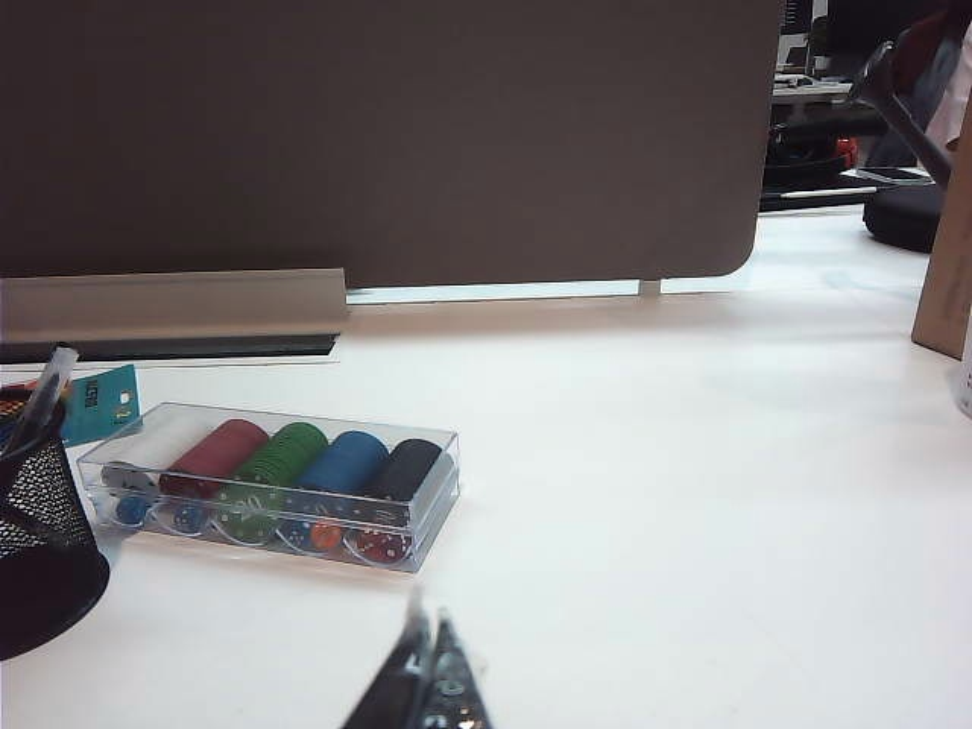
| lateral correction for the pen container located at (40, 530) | Left. |
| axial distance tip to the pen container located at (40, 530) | 163 mm. |
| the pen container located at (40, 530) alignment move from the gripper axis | Left: 202 mm, down: 149 mm. |
